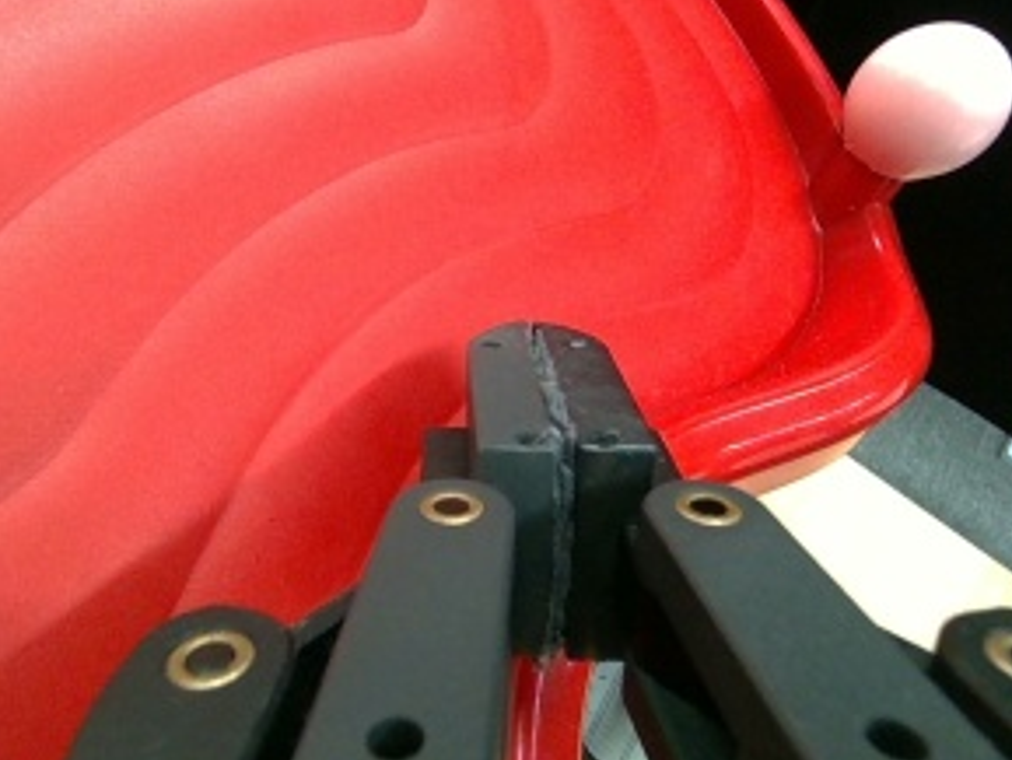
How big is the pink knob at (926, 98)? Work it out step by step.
Actual size ≈ 3.0 cm
Endpoints: (878, 50), (980, 152)
Size in pixels = √((980 − 878)² + (152 − 50)²) = 144 px
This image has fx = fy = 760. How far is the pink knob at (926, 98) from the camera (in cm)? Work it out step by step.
Distance = focal length × actual size ÷ size in pixels = 760 × 3.0 ÷ 144 = 15.8 cm
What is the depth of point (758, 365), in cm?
15.3
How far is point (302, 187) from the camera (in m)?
0.112
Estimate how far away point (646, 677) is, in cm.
7.6
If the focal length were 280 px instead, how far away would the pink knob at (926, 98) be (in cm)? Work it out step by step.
Distance = focal length × actual size ÷ size in pixels = 280 × 3.0 ÷ 144 = 5.8 cm
